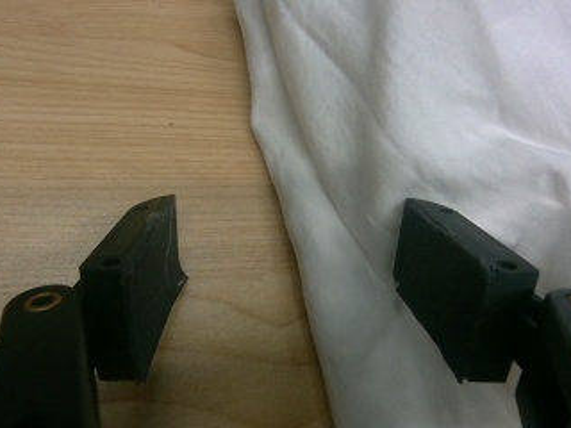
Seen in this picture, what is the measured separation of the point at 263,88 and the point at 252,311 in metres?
0.070

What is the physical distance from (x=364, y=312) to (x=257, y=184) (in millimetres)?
54

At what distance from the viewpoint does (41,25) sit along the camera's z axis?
5.45 inches

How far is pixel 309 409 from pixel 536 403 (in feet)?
0.161

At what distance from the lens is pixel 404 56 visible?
102 millimetres

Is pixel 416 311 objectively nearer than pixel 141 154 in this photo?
Yes

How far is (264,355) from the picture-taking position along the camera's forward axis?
3.93 inches

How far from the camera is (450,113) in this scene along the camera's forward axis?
0.349 feet

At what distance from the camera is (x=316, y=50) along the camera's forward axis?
0.349ft

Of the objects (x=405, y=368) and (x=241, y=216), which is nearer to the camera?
(x=405, y=368)

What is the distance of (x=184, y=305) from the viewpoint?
101 mm

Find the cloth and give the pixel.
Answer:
(454, 107)

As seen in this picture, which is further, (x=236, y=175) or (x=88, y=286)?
(x=236, y=175)

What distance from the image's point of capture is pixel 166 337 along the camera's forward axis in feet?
0.314

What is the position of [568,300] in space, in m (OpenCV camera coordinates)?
(0.045, 0.014, 0.066)

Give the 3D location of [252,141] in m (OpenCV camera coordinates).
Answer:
(-0.012, -0.025, 0.134)

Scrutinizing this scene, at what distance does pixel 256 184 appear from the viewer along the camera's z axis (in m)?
0.125

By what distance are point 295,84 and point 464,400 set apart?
88 millimetres
